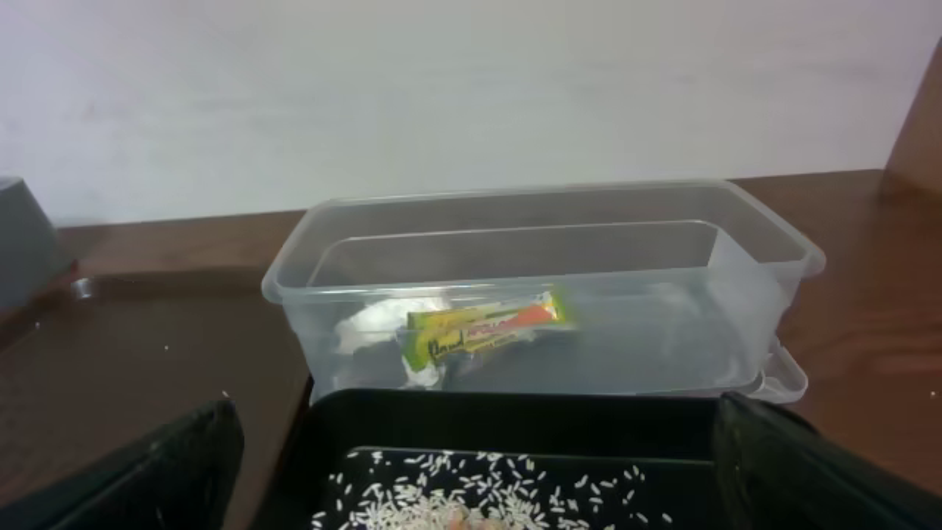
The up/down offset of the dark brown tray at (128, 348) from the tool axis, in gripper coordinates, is 153 mm down.
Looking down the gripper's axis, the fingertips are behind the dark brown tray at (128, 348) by 249 mm.
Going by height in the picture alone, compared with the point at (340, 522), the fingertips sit higher.
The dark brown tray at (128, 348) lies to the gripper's left.
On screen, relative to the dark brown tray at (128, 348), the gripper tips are lower.
